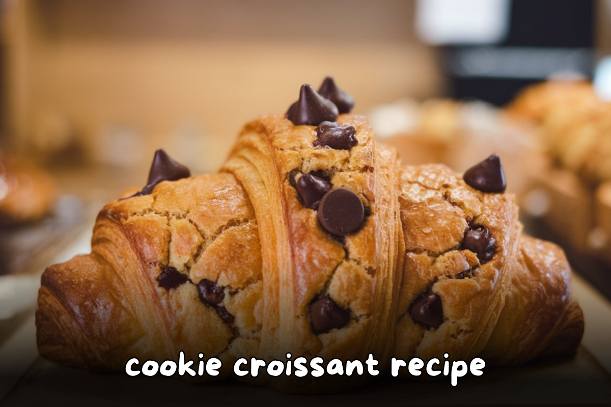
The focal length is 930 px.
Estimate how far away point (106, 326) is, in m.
0.258
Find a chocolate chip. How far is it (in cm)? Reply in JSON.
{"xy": [311, 109], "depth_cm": 26.3}
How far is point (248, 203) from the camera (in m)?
0.265
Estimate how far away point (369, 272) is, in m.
0.244
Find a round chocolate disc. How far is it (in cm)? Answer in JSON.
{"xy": [341, 211], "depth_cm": 24.4}
